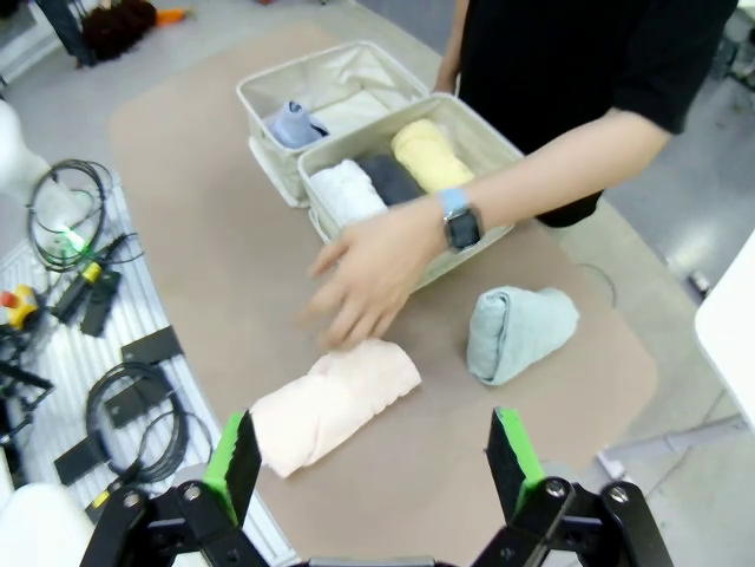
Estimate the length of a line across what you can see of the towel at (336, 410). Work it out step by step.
Real size ≈ 9.5 cm
Opposite edges: (310, 371), (352, 434)
Size in pixels = √((352 − 310)² + (434 − 371)²) = 76 px
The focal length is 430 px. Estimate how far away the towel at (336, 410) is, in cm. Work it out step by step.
Depth = focal length × real size ÷ size in pixels = 430 × 9.5 ÷ 76 = 53.8 cm
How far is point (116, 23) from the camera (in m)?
2.388
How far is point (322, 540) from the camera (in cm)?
49.7
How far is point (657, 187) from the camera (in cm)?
186.6
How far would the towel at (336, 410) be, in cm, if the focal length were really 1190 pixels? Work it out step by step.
Depth = focal length × real size ÷ size in pixels = 1190 × 9.5 ÷ 76 = 148.8 cm
